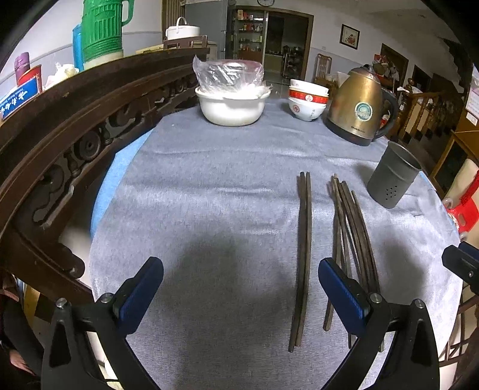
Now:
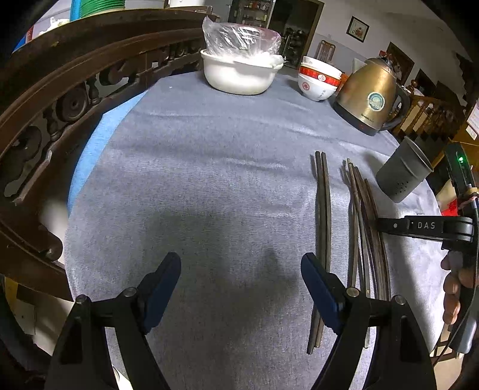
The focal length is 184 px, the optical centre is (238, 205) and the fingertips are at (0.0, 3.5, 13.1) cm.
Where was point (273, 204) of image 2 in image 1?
[257, 223]
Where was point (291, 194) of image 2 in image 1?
[274, 213]
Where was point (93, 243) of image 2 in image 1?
[113, 259]
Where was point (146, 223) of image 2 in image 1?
[154, 243]
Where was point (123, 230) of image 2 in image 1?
[136, 249]
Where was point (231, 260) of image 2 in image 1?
[220, 272]
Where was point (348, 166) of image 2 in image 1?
[334, 181]
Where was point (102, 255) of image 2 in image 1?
[120, 268]
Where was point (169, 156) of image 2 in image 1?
[171, 189]
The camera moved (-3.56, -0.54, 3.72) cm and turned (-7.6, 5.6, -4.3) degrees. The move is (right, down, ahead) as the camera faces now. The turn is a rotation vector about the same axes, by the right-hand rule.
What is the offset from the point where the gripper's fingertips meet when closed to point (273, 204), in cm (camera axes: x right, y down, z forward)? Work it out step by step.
In image 1: (257, 223)
Lens distortion: small
Without the rotation = (257, 223) rotated by (7.6, -5.6, 4.3) degrees = (238, 199)
Shift in x = 238 − 273 = -35 px
Pixels from centre = 238 − 238 = 0 px
Depth = (focal length × move right − pixels from centre × move ahead) ÷ shift = (184 × (-3.56) − 0 × 3.72) ÷ (-35) = (-655.04 − 0) ÷ (-35) = -655.04 ÷ (-35) = 18.7 cm
Right of the camera = (x − centre x) × depth ÷ focal length = (273 − 238) × 18.7 ÷ 184 = 3.6 cm
Down from the camera = (y − centre y) × depth ÷ focal length = (204 − 205) × 18.7 ÷ 184 = -0.1 cm
Offset = (right, down, depth) − fingertips = (3.6, -0.1, 18.7) − (0.0, 3.5, 13.1) = (3.6, -3.6, 5.6) cm
Between the fingers? no
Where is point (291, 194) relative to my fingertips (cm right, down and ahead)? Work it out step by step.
In image 1: (274, 213)
Lens distortion: small
Without the rotation = (274, 213) rotated by (7.6, -5.6, 4.3) degrees = (256, 191)
Shift in x = 256 − 291 = -35 px
Pixels from centre = 256 − 238 = 18 px
Depth = (focal length × move right − pixels from centre × move ahead) ÷ shift = (184 × (-3.56) − 18 × 3.72) ÷ (-35) = (-655.04 − 66.96) ÷ (-35) = -722 ÷ (-35) = 20.6 cm
Right of the camera = (x − centre x) × depth ÷ focal length = (291 − 238) × 20.6 ÷ 184 = 5.9 cm
Down from the camera = (y − centre y) × depth ÷ focal length = (194 − 205) × 20.6 ÷ 184 = -1.2 cm
Offset = (right, down, depth) − fingertips = (5.9, -1.2, 20.6) − (0.0, 3.5, 13.1) = (5.9, -4.7, 7.5) cm
Between the fingers? no
